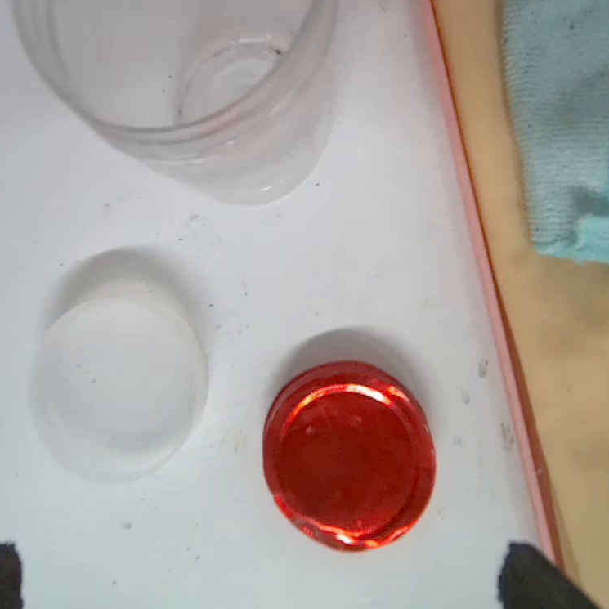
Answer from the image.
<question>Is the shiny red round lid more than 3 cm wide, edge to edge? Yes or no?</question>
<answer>Yes</answer>
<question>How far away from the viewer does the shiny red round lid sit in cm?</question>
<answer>Approx. 20.0 cm</answer>
